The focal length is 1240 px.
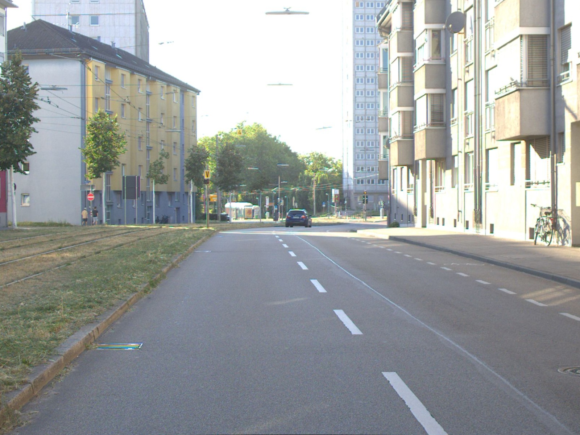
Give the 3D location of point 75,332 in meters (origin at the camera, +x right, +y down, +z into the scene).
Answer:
(-2.25, 1.19, 13.00)

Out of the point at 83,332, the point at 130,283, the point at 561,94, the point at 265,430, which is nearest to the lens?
the point at 265,430

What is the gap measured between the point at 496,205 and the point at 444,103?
10.1 meters

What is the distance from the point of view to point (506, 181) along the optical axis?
42.1 meters

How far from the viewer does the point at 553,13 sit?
110 feet

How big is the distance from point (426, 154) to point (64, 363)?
45921mm

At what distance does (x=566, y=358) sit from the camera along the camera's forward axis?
457 inches

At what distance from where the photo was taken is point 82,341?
12.1 metres

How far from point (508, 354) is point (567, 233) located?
2197 cm

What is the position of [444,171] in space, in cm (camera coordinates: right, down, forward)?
(701, -208, 5644)

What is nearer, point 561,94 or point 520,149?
point 561,94

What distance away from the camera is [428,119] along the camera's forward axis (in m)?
55.6

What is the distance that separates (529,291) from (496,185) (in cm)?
2427

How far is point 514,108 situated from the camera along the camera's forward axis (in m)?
35.9

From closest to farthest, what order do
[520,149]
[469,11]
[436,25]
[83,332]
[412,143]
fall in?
1. [83,332]
2. [520,149]
3. [469,11]
4. [436,25]
5. [412,143]

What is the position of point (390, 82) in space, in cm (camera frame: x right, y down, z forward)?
(635, -845, 7813)

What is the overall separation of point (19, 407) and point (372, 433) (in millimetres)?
2398

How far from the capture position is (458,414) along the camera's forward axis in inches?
340

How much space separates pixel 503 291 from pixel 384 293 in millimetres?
1987

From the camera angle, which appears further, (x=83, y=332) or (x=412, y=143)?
(x=412, y=143)

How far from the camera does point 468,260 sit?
95.5ft

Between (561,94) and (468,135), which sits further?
(468,135)

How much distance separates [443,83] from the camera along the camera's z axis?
5254 cm
